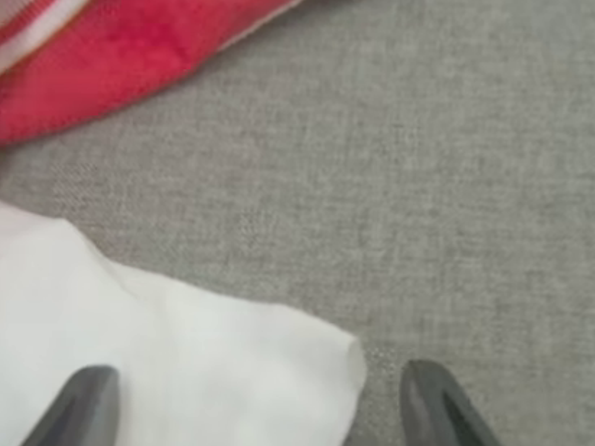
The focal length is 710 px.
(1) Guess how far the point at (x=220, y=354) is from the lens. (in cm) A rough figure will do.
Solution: Roughly 11 centimeters
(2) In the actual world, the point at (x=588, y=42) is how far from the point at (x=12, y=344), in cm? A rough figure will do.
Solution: Roughly 13 centimeters
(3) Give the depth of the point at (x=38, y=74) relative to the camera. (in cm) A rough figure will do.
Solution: Roughly 15 centimeters
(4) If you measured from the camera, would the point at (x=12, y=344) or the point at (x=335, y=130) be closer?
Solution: The point at (x=12, y=344)
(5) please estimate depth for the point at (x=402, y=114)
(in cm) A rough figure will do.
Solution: Roughly 15 centimeters
